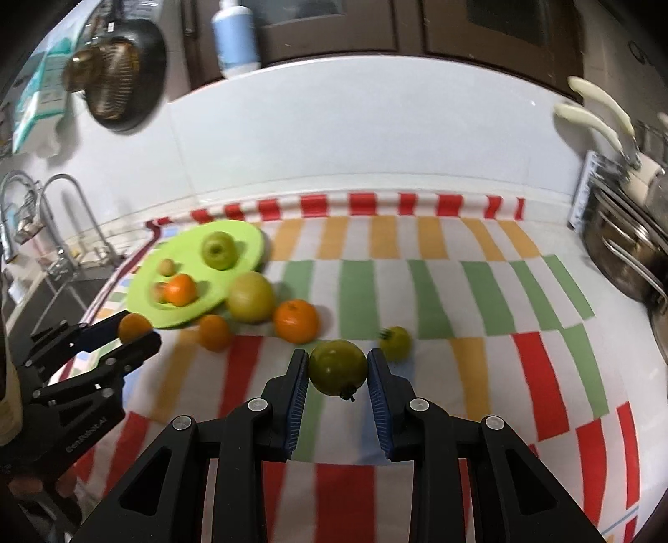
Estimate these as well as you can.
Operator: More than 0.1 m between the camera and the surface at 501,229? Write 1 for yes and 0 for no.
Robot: 1
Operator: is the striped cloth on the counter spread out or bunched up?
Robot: spread out flat
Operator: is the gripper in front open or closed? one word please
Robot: closed
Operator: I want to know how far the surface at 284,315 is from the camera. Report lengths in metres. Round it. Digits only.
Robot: 0.21
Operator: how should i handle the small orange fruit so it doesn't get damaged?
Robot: grip it gently around the middle and avoid squeezing hard, since it could bruise.
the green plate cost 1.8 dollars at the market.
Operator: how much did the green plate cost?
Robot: 1.8 dollars
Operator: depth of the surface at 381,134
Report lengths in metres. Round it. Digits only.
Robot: 0.32
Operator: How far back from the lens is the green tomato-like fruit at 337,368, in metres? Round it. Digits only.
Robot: 0.11
